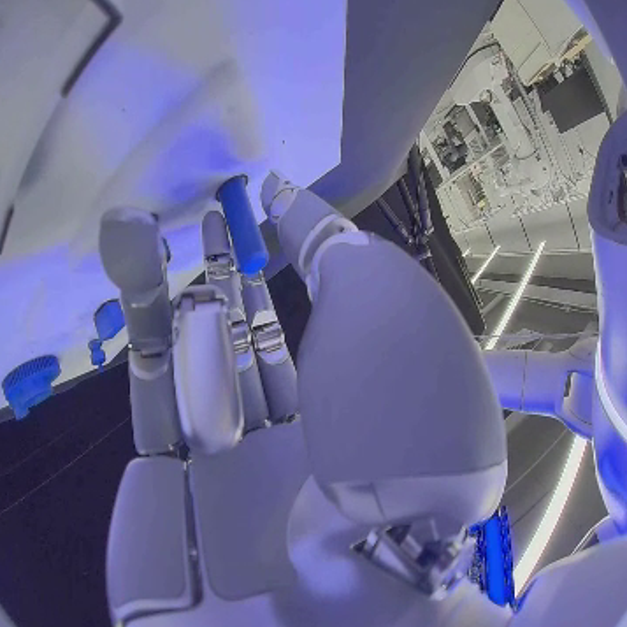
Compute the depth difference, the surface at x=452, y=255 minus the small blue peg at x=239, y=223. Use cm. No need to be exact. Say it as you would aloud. One hundred thirty-one centimetres.
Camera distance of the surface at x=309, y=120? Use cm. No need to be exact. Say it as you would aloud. Twelve centimetres.
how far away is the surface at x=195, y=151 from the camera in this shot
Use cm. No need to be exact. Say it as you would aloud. Eight centimetres.
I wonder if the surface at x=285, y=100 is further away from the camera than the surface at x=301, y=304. No.
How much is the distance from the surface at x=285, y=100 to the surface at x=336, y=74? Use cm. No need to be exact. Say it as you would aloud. Three centimetres.
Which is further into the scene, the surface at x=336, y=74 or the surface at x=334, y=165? The surface at x=334, y=165.
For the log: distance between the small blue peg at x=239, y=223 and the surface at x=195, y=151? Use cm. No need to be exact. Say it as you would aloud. Four centimetres.
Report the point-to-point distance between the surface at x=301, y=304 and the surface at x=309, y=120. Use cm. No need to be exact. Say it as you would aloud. Fifty-six centimetres.
